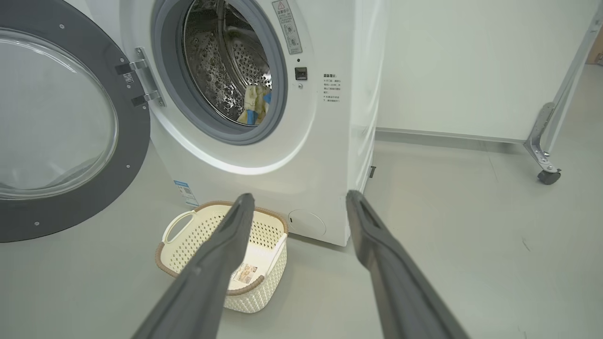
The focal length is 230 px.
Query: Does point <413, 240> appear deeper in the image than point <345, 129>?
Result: Yes.
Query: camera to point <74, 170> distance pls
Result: Around 431 mm.
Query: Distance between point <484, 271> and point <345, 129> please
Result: Around 508 mm.
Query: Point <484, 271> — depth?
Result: Around 555 mm.
